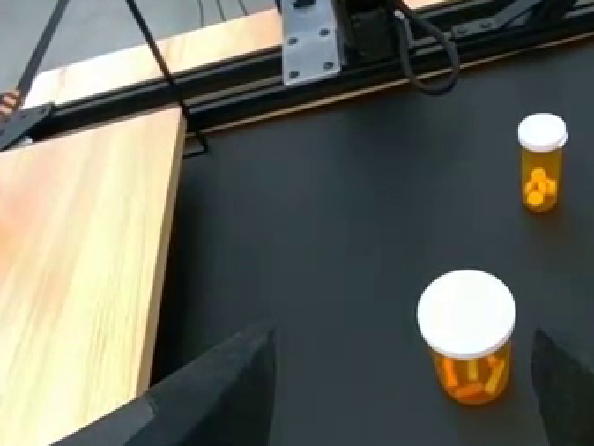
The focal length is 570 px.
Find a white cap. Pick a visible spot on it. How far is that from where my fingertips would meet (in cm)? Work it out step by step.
Where the fingertips would meet: at (403, 358), depth ≈ 11.0 cm
White cap: at (464, 307), depth ≈ 26.6 cm
Forward = object depth - fingertip depth = 26.6 - 11.0 = 15.6 cm
Right of the fingertips ≈ 4.3 cm
Down from the fingertips ≈ 0.4 cm
Distance = √(forward² + right² + down²) = √(15.6² + 4.3² + 0.4²) = 16.2 cm
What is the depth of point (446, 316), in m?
0.265
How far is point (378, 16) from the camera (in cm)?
45.4
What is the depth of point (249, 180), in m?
0.450
